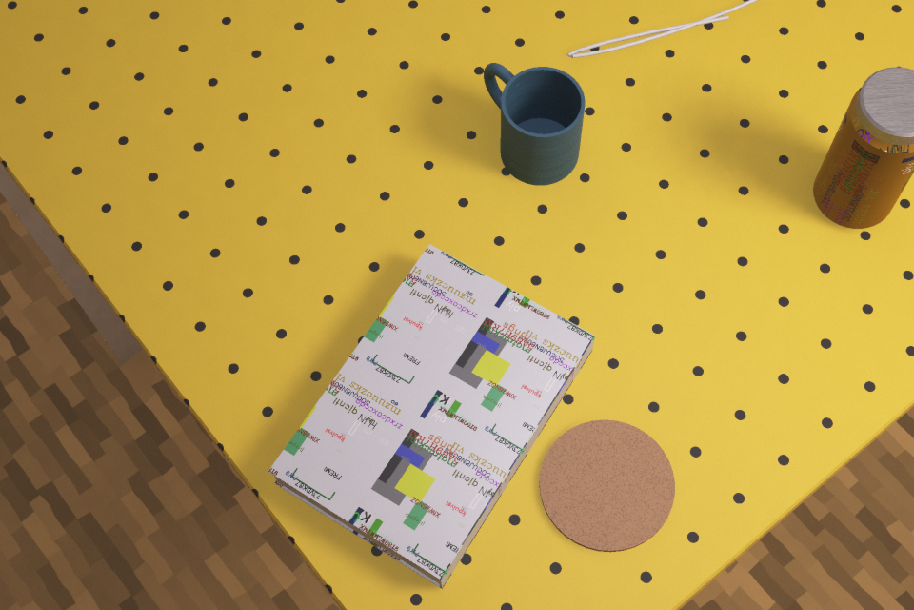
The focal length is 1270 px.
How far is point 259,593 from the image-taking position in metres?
1.743

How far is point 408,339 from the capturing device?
0.984 m

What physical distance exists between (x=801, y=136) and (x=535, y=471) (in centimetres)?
37.6

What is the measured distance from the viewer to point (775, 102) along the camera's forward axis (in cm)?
110.2

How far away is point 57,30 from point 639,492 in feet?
2.170

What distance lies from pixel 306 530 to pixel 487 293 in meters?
0.229

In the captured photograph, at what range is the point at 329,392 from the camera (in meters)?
0.967

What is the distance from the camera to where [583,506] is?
37.53 inches

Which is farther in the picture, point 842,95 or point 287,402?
point 842,95

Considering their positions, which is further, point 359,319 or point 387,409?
point 359,319

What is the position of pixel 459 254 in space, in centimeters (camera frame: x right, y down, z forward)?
(0.2, -4.1, 104.7)

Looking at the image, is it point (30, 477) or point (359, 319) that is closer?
point (359, 319)

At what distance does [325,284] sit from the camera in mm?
1039

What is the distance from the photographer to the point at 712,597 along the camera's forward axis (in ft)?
5.664

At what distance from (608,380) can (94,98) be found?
51.4cm

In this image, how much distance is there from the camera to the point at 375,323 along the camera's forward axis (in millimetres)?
990

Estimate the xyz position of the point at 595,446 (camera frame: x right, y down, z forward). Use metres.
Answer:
(0.106, 0.108, 0.972)
